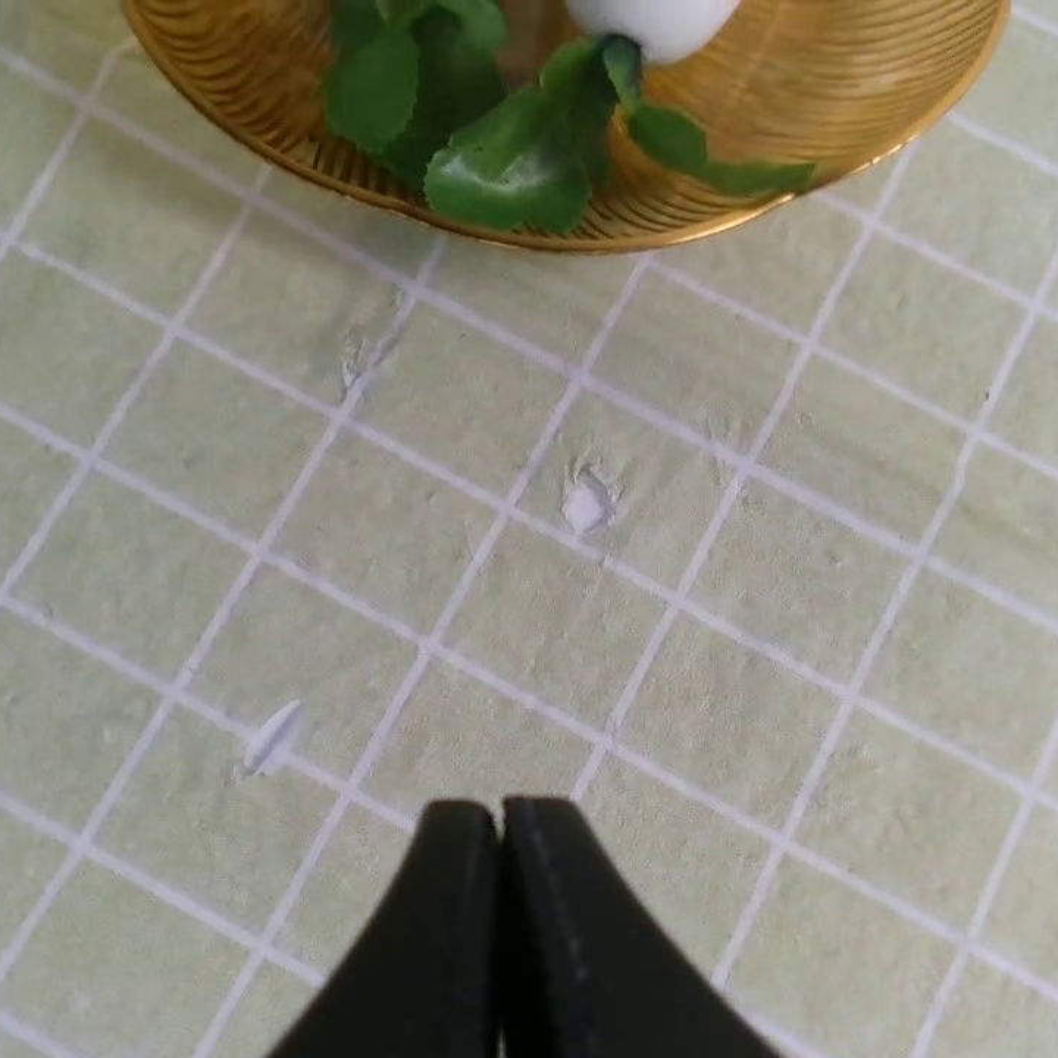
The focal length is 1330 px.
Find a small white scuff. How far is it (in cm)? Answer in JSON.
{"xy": [274, 736], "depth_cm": 31.7}
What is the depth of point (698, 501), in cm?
33.7
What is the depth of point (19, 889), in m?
0.305
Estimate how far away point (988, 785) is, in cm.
32.4
